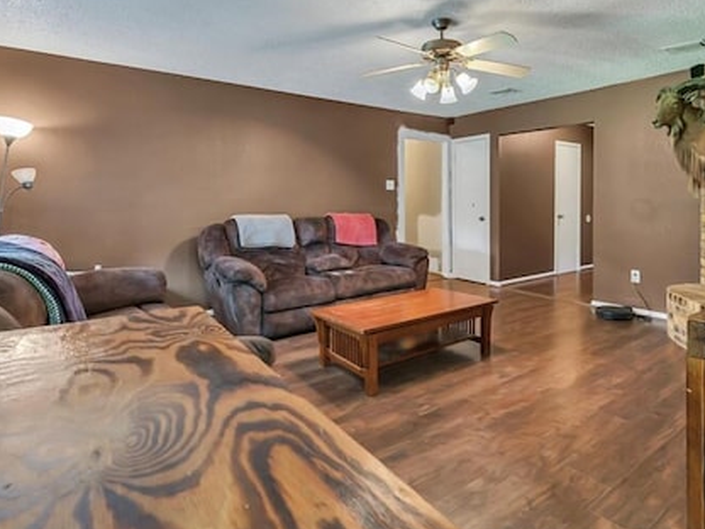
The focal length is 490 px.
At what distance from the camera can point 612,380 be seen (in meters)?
2.83

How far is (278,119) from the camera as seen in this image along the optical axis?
5.02 m

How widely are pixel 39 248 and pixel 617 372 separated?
134 inches

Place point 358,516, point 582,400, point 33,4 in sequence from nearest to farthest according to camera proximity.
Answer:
point 358,516, point 582,400, point 33,4

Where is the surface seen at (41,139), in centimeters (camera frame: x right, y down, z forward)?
(-236, -96, 400)

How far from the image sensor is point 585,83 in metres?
4.51

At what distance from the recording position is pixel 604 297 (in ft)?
15.6

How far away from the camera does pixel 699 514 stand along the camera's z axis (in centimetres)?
69

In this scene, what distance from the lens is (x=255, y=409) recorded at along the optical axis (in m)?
0.64

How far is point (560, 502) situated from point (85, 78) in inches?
174

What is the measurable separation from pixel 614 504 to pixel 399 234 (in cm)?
459

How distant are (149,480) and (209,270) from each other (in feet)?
13.0

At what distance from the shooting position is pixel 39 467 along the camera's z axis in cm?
53

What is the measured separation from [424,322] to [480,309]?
510 millimetres

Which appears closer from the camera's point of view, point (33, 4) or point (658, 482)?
point (658, 482)

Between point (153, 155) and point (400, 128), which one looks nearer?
point (153, 155)

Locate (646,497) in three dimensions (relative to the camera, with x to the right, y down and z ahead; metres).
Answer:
(1.09, 0.87, 1.71)

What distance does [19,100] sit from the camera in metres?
3.91

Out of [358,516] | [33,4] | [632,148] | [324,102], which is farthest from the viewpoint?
[324,102]

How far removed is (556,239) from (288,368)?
4966mm

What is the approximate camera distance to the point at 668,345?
348 cm

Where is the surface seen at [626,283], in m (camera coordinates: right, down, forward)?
(2.71, 0.19, 4.58)

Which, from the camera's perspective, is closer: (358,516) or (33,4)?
(358,516)
